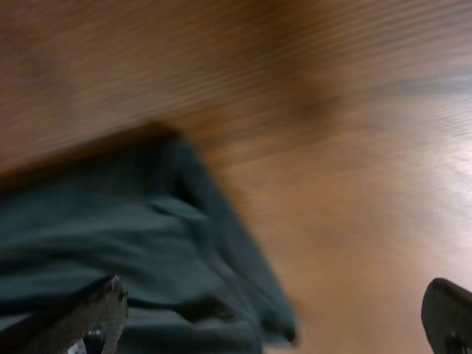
* **the fabric at [130, 217] L/R of the gripper:** left
* **remaining end effector advance to the fabric at [130, 217]:** 6.6 cm
